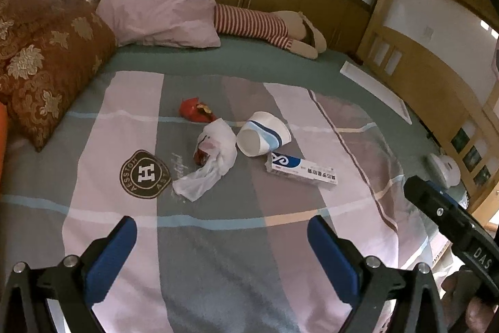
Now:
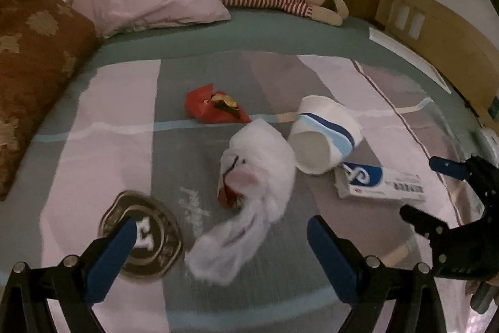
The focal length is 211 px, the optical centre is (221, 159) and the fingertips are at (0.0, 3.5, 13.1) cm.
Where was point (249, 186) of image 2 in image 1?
[210, 149]
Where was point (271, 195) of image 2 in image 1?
[221, 156]
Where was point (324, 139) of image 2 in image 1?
[257, 135]
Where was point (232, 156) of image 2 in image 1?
[203, 135]
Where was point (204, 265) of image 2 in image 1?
[182, 187]
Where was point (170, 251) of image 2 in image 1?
[164, 181]
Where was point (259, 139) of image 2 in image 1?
[218, 128]
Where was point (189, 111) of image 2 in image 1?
[181, 112]
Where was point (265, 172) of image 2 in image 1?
[219, 143]
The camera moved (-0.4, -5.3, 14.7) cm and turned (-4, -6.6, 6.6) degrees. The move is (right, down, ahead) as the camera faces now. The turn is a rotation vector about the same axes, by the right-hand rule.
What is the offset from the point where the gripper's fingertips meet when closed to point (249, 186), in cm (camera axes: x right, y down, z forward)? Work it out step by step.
Same point in image 1: (210, 149)
Lens distortion: small
Corrected for the turn = (210, 149) rotated by (4, 6.6, -6.6) degrees = (232, 134)
Disparity in y = 134 - 186 = -52 px
Pixels from centre = 134 - 159 = -25 px
Depth = (focal length * move down - pixels from centre * move ahead) / disparity = (211 * (-5.3) - (-25) * 14.7) / (-52) = (-1118.3 - (-367.5)) / (-52) = -750.8 / (-52) = 14.4 cm
Right of the camera = (x - centre x) * depth / focal length = (249 - 221) * 14.4 / 211 = 1.9 cm
Down from the camera = (y - centre y) * depth / focal length = (186 - 159) * 14.4 / 211 = 1.8 cm
Offset = (right, down, depth) - fingertips = (1.9, 1.8, 14.4) - (0.0, 3.5, 13.1) = (1.9, -1.7, 1.3) cm
Between the fingers? no
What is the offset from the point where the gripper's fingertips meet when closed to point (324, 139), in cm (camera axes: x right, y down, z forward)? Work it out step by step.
Same point in image 1: (257, 135)
Lens distortion: too large to triangulate
Depth ≈ 17.8 cm
Right of the camera ≈ 9.6 cm
Down from the camera ≈ -1.9 cm
Offset = (right, down, depth) - fingertips = (9.6, -1.9, 17.8) - (0.0, 3.5, 13.1) = (9.6, -5.4, 4.7) cm
Between the fingers? no
